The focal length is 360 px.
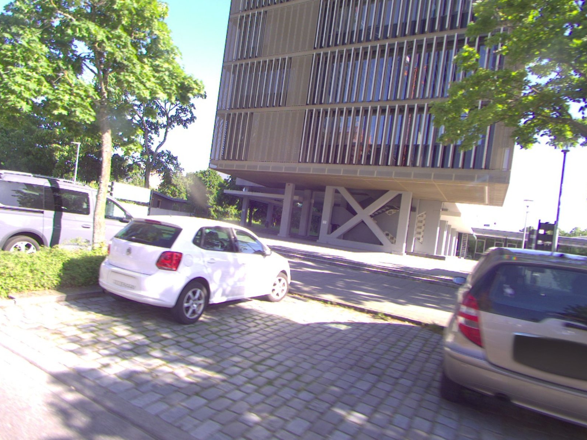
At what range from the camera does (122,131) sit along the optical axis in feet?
25.1

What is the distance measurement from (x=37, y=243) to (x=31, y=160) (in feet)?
122

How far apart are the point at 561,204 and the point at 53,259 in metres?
14.4

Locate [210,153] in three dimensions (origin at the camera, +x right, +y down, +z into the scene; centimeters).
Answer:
(-651, -503, 2807)

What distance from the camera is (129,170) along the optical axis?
32.5 metres

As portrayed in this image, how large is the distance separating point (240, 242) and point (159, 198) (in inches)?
2517

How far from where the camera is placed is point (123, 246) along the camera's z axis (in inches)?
197

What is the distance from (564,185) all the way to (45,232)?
1494 cm

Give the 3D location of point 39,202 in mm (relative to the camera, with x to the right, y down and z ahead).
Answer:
(-5048, -341, 6923)

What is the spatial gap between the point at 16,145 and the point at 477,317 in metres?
46.9

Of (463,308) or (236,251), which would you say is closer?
(463,308)

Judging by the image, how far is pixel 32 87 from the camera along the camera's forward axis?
4.93 m

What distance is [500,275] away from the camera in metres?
3.35

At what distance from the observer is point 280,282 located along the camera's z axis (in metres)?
7.17

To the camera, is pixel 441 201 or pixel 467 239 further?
pixel 467 239

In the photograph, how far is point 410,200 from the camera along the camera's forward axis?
26.0 metres

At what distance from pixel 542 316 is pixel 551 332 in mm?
128

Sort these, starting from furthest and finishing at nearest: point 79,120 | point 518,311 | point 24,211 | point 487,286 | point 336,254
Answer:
point 336,254, point 24,211, point 79,120, point 487,286, point 518,311

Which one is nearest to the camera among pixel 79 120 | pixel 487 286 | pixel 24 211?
pixel 487 286

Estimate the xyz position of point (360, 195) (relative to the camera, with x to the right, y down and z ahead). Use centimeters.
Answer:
(571, -205, 3169)

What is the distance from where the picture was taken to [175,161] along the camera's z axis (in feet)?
99.2

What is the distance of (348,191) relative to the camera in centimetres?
3174
